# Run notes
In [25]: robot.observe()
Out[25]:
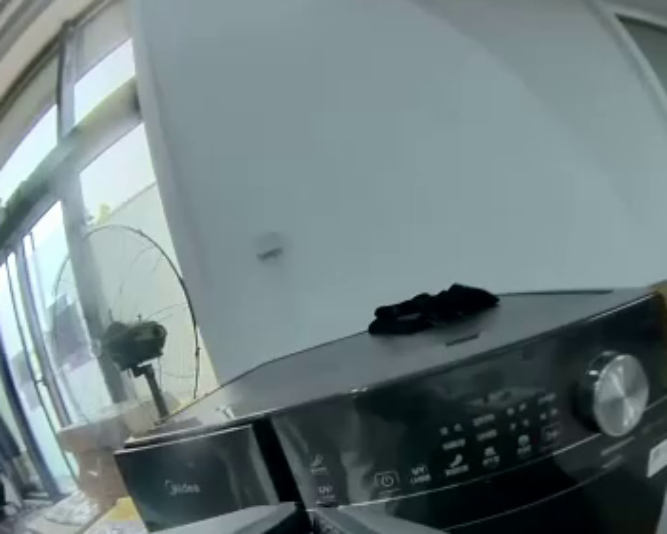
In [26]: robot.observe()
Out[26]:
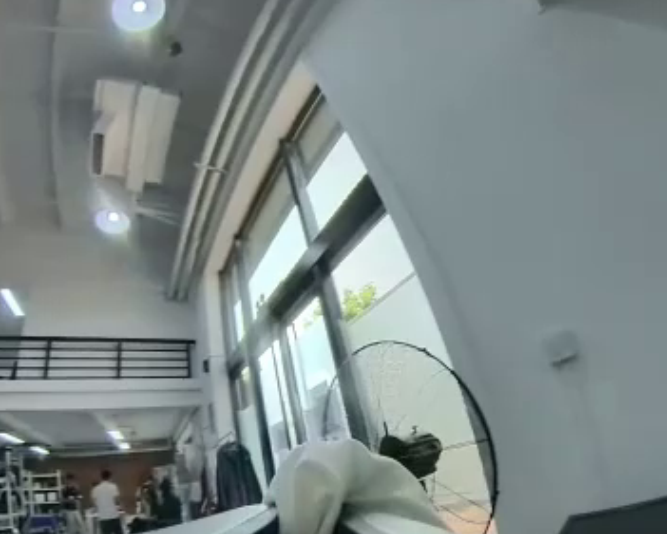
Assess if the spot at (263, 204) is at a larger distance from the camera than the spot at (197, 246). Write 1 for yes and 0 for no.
0
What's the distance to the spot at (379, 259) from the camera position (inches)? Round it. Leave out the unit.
80
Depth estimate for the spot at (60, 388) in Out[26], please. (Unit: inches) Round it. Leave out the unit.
120
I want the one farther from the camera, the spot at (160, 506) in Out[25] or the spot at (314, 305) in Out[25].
spot at (314, 305) in Out[25]
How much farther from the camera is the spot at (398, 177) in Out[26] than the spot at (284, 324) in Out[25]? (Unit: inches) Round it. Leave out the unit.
18
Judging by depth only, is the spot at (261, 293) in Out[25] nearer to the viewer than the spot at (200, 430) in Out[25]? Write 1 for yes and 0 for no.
0
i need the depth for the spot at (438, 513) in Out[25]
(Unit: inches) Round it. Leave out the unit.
7
